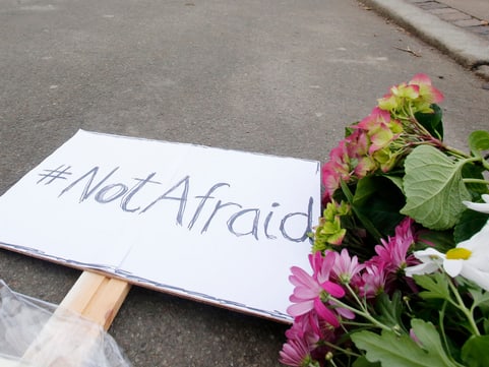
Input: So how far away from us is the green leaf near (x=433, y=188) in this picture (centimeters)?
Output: approximately 41.0 centimeters
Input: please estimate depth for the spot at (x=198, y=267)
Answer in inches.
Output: approximately 21.8 inches
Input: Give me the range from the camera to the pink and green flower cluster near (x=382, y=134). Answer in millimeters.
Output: approximately 444 millimeters
